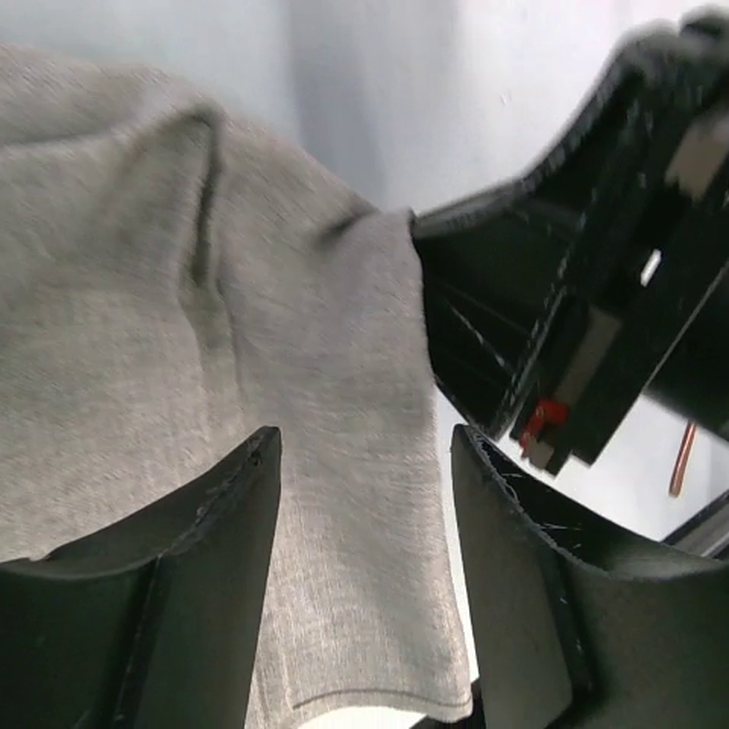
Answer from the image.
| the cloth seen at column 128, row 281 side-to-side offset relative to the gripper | 6 centimeters left. |
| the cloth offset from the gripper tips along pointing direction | 4 centimeters. |
